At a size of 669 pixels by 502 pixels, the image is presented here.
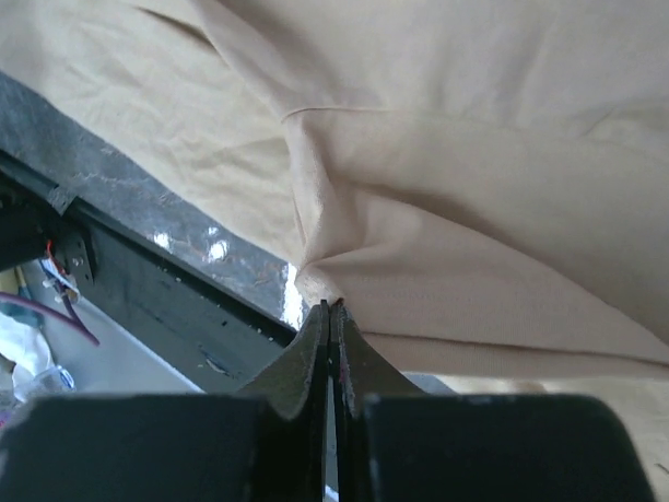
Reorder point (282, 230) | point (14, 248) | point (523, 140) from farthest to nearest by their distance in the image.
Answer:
point (14, 248) → point (282, 230) → point (523, 140)

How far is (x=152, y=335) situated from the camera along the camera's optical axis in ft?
1.380

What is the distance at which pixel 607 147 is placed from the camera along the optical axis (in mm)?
143

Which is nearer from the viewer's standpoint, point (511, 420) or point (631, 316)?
point (511, 420)

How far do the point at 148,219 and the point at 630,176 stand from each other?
320mm

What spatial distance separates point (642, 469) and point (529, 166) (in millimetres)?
146

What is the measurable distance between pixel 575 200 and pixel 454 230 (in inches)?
1.76

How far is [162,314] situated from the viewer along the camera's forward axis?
0.391 m

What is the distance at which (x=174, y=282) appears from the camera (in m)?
0.356

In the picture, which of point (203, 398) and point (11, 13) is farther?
point (11, 13)

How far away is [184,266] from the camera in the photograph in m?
0.344

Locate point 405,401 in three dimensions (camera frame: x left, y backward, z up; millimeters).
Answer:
(-5, -33, -12)

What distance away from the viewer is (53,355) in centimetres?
67.4

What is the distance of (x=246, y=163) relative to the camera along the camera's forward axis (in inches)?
9.41

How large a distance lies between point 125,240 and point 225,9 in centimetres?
25.4

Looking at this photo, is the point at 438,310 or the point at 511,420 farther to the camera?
the point at 438,310

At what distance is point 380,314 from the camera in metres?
0.167

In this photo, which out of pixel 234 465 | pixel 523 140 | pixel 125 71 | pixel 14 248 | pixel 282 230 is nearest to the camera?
pixel 234 465

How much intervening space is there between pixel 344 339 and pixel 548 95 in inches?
4.41

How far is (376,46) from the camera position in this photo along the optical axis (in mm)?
173

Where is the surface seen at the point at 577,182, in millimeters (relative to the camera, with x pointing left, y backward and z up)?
(-87, -151, 25)

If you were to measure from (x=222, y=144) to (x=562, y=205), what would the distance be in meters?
0.179

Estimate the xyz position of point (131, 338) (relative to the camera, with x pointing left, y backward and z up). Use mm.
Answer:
(217, -456, -94)
